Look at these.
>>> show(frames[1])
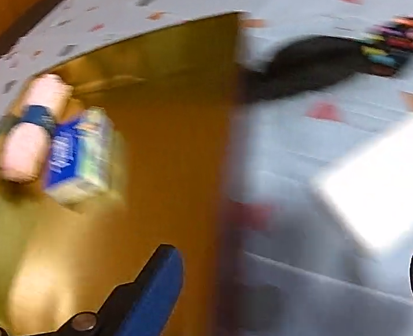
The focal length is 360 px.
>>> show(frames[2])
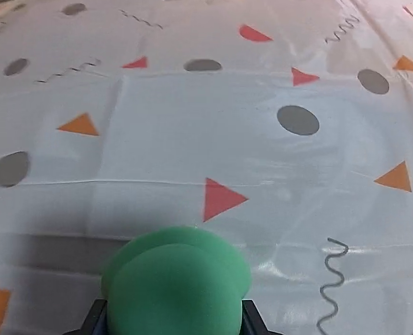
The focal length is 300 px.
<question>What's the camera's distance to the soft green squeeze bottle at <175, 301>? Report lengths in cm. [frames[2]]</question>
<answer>about 8.9 cm</answer>
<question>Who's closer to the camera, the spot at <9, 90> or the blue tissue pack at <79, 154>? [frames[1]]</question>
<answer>the blue tissue pack at <79, 154></answer>
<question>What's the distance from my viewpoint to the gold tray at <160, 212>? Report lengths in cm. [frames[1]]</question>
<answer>about 25.8 cm</answer>
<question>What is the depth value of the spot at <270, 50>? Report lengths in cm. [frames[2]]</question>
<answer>about 25.5 cm</answer>
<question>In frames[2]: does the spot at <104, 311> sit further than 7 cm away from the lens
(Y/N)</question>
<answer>Y</answer>
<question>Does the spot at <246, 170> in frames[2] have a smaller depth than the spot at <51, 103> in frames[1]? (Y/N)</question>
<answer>Y</answer>
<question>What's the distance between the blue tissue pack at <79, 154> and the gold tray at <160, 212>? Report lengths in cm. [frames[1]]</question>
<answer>about 8.7 cm</answer>
